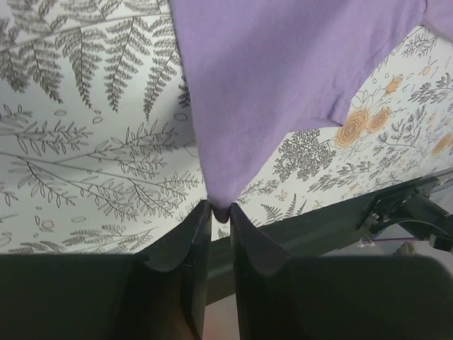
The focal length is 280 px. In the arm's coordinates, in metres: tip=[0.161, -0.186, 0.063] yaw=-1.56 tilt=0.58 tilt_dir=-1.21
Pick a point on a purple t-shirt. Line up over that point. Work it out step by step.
Purple t-shirt: at (276, 67)
Going straight down, the gripper lands at: (218, 206)
Error right in the image ≈ 0.069 m
Error up in the image ≈ 0.050 m
Image right, in the arm's axes = (cos(yaw), sin(yaw)) = (cos(-1.56), sin(-1.56)) = (0.011, -1.000)
Image up, in the arm's axes = (-sin(yaw), cos(yaw)) = (1.000, 0.011)
Move = error right · image right + error up · image up = 0.069 · (0.011, -1.000) + 0.050 · (1.000, 0.011) = (0.051, -0.068) m
Goal = tip + move = (0.161, -0.186) + (0.051, -0.068) = (0.212, -0.254) m
Length of the move = √(0.051² + (-0.068)²) = 0.085 m
Lined up before the move (within 0.02 m)? 0.085 ≥ 0.02, so no
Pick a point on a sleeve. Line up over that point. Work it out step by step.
Sleeve: at (437, 18)
Going straight down, the gripper lands at: (218, 206)
Error right in the image ≈ 0.234 m
Error up in the image ≈ 0.063 m
Image right, in the arm's axes = (cos(yaw), sin(yaw)) = (cos(-1.56), sin(-1.56)) = (0.011, -1.000)
Image up, in the arm's axes = (-sin(yaw), cos(yaw)) = (1.000, 0.011)
Move = error right · image right + error up · image up = 0.234 · (0.011, -1.000) + 0.063 · (1.000, 0.011) = (0.066, -0.233) m
Goal = tip + move = (0.161, -0.186) + (0.066, -0.233) = (0.227, -0.419) m
Length of the move = √(0.066² + (-0.233)²) = 0.242 m
Lined up before the move (within 0.02 m)? 0.242 ≥ 0.02, so no
